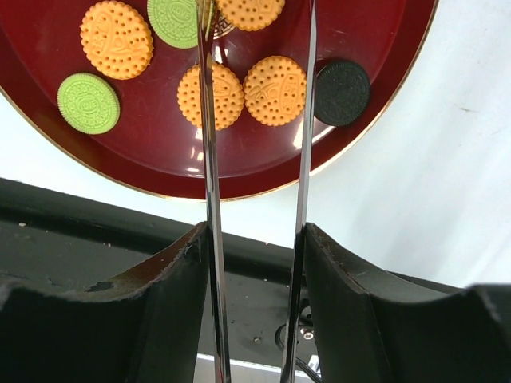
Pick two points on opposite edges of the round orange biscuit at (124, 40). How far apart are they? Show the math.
True size: about 4.7 cm
Endpoints: (81, 40), (152, 40)
Size in the image = 152 - 81 = 71 px
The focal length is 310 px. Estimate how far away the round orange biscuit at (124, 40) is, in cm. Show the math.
Depth = focal length * true size / size in the image = 310 * 4.7 / 71 = 20.5 cm
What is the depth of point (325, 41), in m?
0.219
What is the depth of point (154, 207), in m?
0.279
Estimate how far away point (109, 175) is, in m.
0.237
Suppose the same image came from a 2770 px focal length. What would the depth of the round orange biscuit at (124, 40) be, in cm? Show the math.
Depth = focal length * true size / size in the image = 2770 * 4.7 / 71 = 183.4 cm
